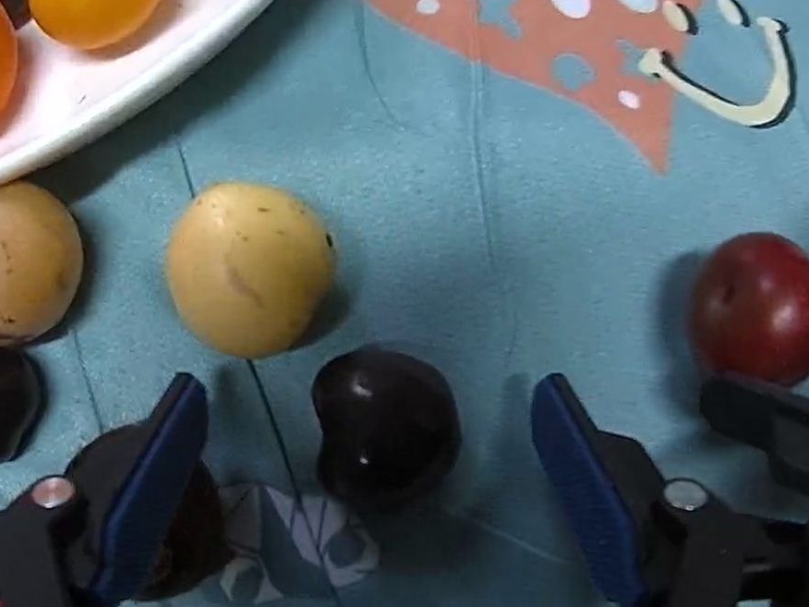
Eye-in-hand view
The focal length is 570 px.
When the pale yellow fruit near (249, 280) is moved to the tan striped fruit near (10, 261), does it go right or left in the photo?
Left.
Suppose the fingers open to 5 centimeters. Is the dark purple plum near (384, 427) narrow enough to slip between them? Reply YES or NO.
YES.
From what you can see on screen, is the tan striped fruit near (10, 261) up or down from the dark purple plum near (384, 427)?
Up.
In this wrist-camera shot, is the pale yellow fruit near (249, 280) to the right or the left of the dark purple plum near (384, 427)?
Left.
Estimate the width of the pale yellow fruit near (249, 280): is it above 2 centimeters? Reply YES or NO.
YES.
